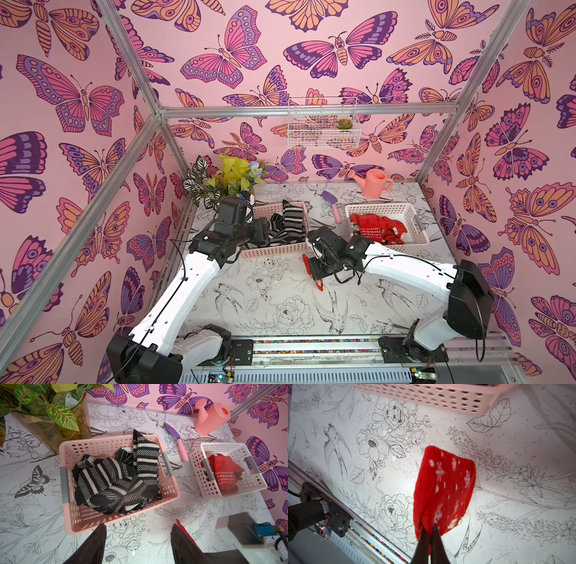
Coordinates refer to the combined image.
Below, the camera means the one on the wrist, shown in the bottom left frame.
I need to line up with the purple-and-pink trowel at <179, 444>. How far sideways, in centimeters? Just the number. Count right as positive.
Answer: +18.0
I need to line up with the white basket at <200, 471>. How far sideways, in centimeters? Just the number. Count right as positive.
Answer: +25.4
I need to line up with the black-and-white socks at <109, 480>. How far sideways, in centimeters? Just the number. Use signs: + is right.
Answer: -8.3
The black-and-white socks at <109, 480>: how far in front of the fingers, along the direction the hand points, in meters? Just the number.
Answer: 0.177
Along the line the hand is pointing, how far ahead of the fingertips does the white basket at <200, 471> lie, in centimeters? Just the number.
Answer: 30.8
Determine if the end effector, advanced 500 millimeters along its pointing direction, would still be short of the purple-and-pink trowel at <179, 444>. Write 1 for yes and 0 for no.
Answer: 0
